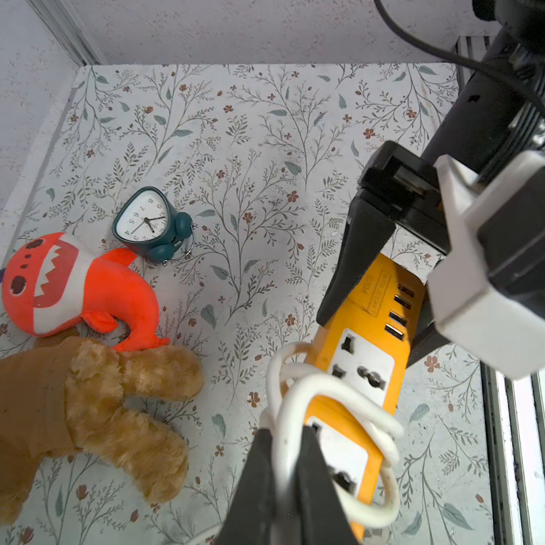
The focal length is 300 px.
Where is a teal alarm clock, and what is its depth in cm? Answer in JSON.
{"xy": [151, 228], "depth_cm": 42.4}
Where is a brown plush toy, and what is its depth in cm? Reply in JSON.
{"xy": [33, 405], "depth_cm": 30.2}
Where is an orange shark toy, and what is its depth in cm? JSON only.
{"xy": [63, 286], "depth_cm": 36.1}
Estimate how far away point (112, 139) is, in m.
0.542
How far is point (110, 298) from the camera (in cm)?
38.1
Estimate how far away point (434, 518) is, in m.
0.329
